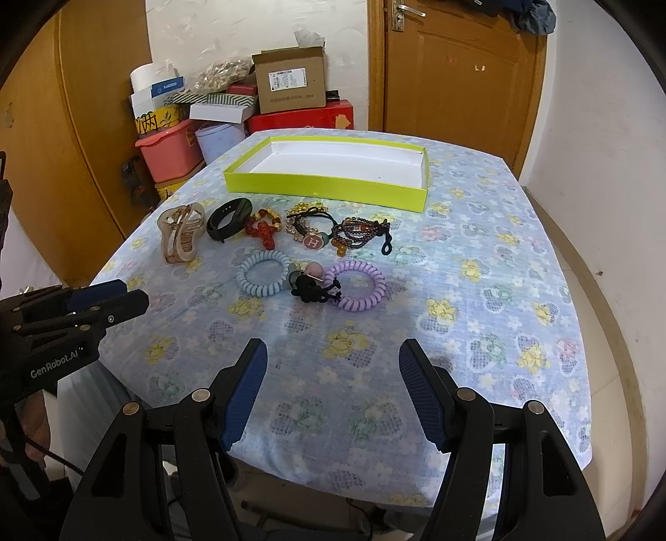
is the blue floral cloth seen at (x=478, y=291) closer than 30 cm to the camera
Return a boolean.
True

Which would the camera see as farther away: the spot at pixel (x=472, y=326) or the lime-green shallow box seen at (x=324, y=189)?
lime-green shallow box seen at (x=324, y=189)

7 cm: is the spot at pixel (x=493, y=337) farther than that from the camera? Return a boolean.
True

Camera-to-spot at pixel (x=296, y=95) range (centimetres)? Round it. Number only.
75

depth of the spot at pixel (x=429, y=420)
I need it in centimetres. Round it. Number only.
7

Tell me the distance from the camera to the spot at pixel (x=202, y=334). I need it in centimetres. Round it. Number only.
19

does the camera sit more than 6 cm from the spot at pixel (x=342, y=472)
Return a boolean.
True

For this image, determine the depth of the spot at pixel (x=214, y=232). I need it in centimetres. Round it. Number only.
26

